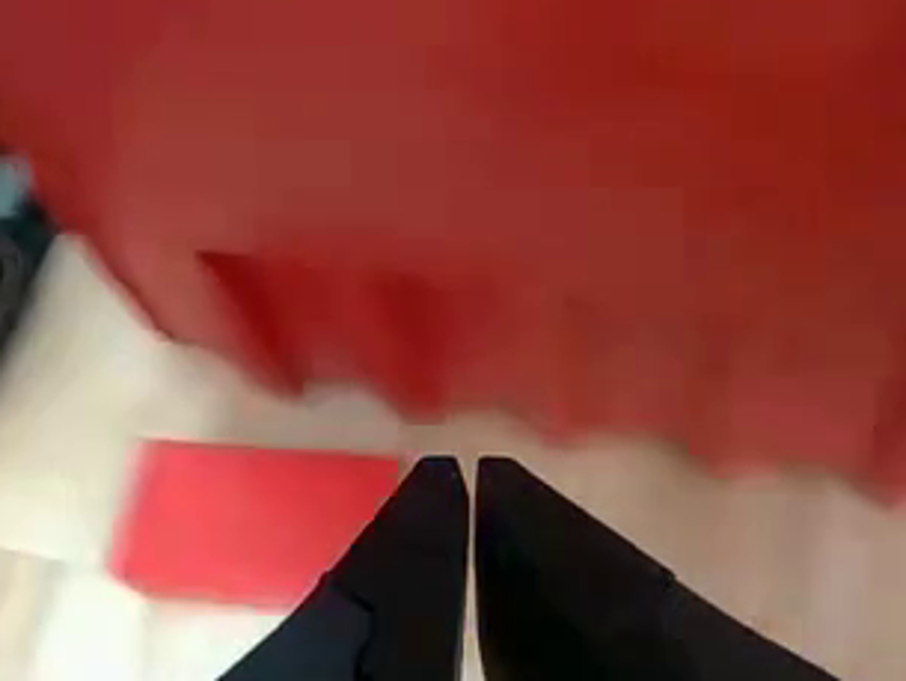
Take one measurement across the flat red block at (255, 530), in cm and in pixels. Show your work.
True span ≈ 3.2 cm
Endpoints: (250, 605), (262, 451)
Span in the image = √((262 - 250)² + (605 - 451)²) = 154 px
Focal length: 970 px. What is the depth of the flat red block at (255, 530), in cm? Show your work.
Distance from the camera = focal length · true span / span in the image = 970 · 3.2 / 154 = 20.2 cm
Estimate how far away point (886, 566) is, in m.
0.179
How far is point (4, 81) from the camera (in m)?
0.147
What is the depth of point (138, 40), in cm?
12.9
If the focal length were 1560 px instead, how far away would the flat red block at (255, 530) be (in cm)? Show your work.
Distance from the camera = focal length · true span / span in the image = 1560 · 3.2 / 154 = 32.4 cm
